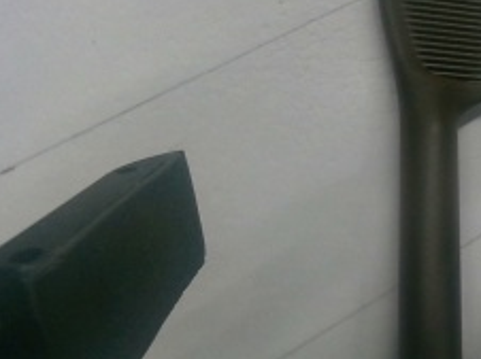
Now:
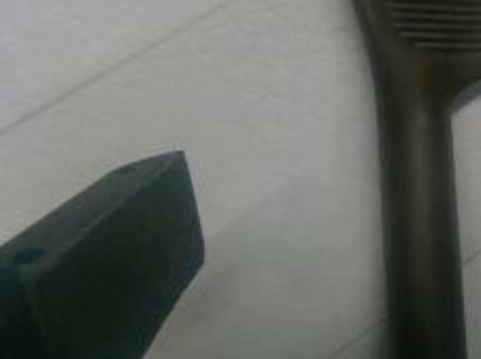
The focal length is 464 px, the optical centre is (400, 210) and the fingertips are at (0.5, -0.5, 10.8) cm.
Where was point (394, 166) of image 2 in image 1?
[411, 164]
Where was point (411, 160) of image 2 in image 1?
[425, 160]
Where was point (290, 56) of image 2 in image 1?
[333, 76]
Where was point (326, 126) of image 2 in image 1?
[358, 131]
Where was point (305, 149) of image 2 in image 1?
[340, 148]
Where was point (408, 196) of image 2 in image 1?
[420, 188]
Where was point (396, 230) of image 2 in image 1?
[410, 214]
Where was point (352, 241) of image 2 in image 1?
[372, 223]
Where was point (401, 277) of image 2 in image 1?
[411, 251]
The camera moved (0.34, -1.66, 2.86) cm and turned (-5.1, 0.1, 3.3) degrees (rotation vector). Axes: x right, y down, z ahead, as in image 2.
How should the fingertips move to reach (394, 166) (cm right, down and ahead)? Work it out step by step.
In image 1: (411, 164)
Lens distortion: small
With the camera's turn undone = (411, 164) rotated by (5.1, -0.1, -3.3) degrees = (406, 121)
Shift in y = 121 - 166 = -45 px
Pixels from centre = 121 - 210 = -89 px
Depth = (focal length * move down - pixels from centre * move ahead) / shift = (464 * (-1.66) - (-89) * 2.86) / (-45) = (-770.24 - (-254.54)) / (-45) = -515.7 / (-45) = 11.5 cm
Right of the camera = (x - centre x) * depth / focal length = (394 - 400) * 11.5 / 464 = -0.1 cm
Down from the camera = (y - centre y) * depth / focal length = (166 - 210) * 11.5 / 464 = -1.1 cm
Offset = (right, down, depth) - fingertips = (-0.1, -1.1, 11.5) - (0.5, -0.5, 10.8) = (-0.6, -0.6, 0.7) cm
Between the fingers? maybe
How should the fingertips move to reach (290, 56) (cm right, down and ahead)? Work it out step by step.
In image 1: (333, 76)
Lens distortion: small
With the camera's turn undone = (333, 76) rotated by (5.1, -0.1, -3.3) degrees = (321, 34)
Shift in x = 321 - 290 = 31 px
Pixels from centre = 321 - 400 = -79 px
Depth = (focal length * move right - pixels from centre * move ahead) / shift = (464 * 0.34 - (-79) * 2.86) / 31 = (157.76 - (-225.94)) / 31 = 383.7 / 31 = 12.4 cm
Right of the camera = (x - centre x) * depth / focal length = (290 - 400) * 12.4 / 464 = -2.9 cm
Down from the camera = (y - centre y) * depth / focal length = (56 - 210) * 12.4 / 464 = -4.1 cm
Offset = (right, down, depth) - fingertips = (-2.9, -4.1, 12.4) - (0.5, -0.5, 10.8) = (-3.4, -3.6, 1.6) cm
Between the fingers? no
